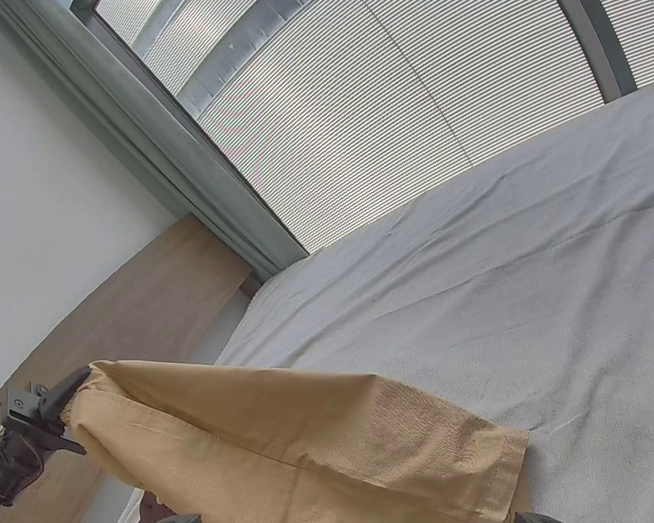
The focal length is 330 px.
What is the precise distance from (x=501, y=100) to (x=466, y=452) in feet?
4.03

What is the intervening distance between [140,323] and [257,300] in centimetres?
48.0

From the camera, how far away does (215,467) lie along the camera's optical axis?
0.27m

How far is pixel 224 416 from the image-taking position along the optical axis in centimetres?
30.2

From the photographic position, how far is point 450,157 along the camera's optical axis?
122.4 cm

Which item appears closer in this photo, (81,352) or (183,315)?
(81,352)

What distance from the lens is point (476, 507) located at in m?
0.19

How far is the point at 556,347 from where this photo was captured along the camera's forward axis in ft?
1.03

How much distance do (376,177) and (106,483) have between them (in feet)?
4.63

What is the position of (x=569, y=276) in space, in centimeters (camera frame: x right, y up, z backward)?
(32.4, -0.4, -38.7)

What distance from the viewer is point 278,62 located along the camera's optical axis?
1.24 m

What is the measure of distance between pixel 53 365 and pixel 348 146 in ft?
4.10

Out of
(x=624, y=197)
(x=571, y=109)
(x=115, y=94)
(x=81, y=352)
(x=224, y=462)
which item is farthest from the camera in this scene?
(x=115, y=94)

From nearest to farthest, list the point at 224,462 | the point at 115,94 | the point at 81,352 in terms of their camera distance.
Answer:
the point at 224,462 → the point at 81,352 → the point at 115,94

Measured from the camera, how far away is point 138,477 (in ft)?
0.77

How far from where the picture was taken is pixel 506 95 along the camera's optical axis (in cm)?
106.5

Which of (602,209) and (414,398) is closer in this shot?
(414,398)

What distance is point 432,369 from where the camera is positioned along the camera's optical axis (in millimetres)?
423

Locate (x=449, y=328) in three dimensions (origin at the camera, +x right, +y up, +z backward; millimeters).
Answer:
(181, -94, -469)

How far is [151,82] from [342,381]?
63.61 inches

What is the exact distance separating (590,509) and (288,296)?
1.06 meters

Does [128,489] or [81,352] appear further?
[81,352]

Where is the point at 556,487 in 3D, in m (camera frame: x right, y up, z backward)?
(0.193, -0.177, -0.196)
